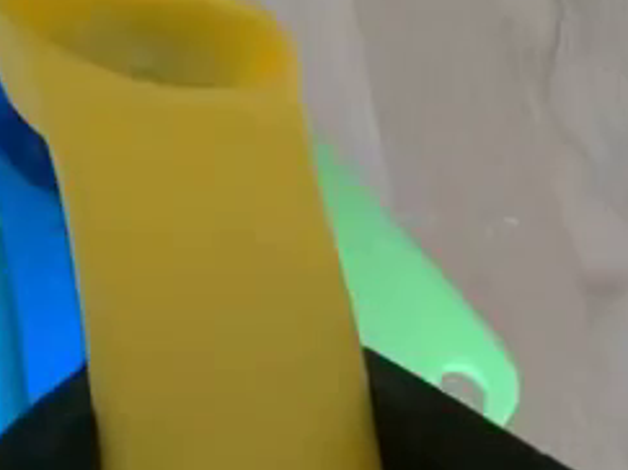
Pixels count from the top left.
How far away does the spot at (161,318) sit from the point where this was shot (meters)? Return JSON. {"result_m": 0.096}
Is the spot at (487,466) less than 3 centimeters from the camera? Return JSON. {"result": false}
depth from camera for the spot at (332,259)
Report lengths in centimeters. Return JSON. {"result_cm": 10.7}
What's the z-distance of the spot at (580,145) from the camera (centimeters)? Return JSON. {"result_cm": 27.0}
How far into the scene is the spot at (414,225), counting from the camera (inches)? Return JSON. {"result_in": 9.8}
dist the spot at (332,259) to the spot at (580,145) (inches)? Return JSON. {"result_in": 7.1}
